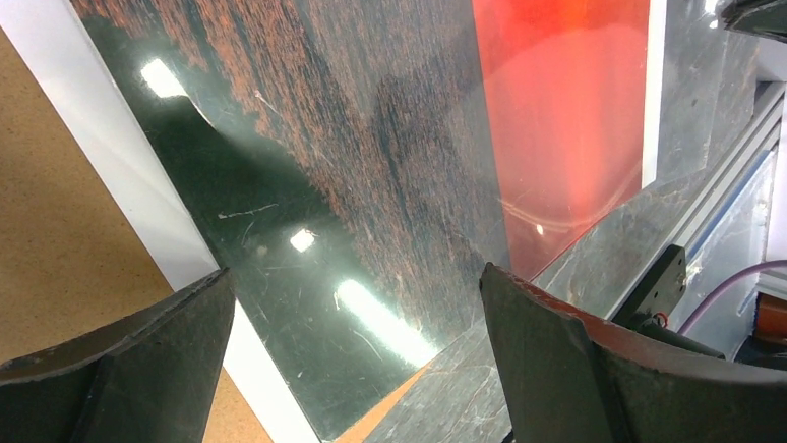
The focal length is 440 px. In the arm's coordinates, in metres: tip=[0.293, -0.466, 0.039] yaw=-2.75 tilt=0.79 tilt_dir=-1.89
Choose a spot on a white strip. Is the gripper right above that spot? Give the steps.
White strip: pixel (27, 2)
Spot straight below the gripper: (319, 253)
Gap right in the image ≈ -0.077 m
Gap up in the image ≈ 0.081 m
Image right, in the arm's axes = (cos(yaw), sin(yaw)) = (cos(-2.75), sin(-2.75)) = (-0.924, -0.382)
Image up, in the arm's axes = (-sin(yaw), cos(yaw)) = (0.382, -0.924)
Move = gap right * image right + gap up * image up = -0.077 * (-0.924, -0.382) + 0.081 * (0.382, -0.924) = (0.102, -0.045) m
Target = tip + move = (0.293, -0.466) + (0.102, -0.045) = (0.395, -0.511) m
Distance to move = sqrt(0.102^2 + (-0.045)^2) = 0.111 m
Lined up (within 0.02 m)? 0.111 >= 0.02, so no
